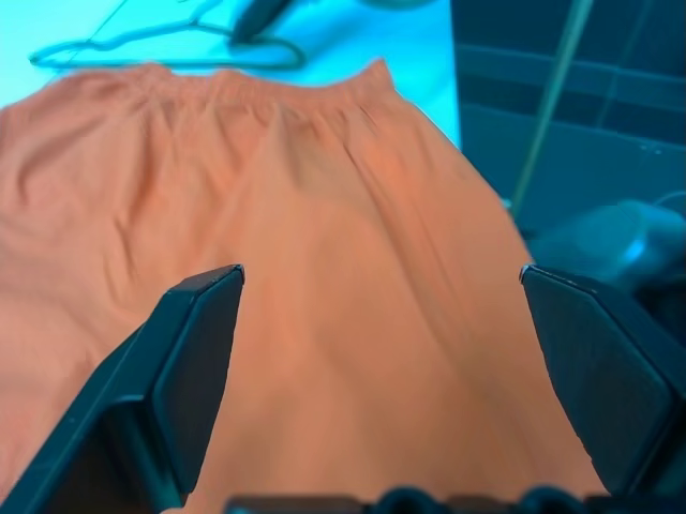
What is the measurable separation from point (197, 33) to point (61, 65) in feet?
0.463

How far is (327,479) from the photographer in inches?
6.30

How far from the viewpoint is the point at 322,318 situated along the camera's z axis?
0.196 m

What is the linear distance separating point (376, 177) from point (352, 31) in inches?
8.88

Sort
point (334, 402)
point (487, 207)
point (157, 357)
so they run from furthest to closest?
1. point (487, 207)
2. point (334, 402)
3. point (157, 357)

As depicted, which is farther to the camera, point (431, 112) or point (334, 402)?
point (431, 112)

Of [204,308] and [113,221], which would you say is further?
[113,221]

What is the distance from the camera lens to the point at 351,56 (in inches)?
15.07

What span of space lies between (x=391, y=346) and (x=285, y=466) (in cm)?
6.4

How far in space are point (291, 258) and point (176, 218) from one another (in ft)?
0.323

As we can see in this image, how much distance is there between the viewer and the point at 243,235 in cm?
23.1

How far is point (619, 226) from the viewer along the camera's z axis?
0.382 m

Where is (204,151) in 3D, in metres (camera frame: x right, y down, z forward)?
(-0.097, -0.075, 0.294)

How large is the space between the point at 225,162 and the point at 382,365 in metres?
0.179

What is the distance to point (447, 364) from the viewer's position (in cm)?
17.9

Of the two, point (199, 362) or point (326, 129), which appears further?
point (326, 129)

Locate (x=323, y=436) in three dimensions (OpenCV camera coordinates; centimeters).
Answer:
(-0.8, 7.1, 16.9)

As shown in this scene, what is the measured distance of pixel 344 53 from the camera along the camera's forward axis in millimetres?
387

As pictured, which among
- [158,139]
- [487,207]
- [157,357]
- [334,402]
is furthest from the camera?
[158,139]

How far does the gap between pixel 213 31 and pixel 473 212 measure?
357 millimetres

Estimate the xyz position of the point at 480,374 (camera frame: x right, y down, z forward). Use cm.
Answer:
(5.9, 4.9, 18.1)

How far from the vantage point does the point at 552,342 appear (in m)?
0.092

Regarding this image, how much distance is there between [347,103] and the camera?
313 mm
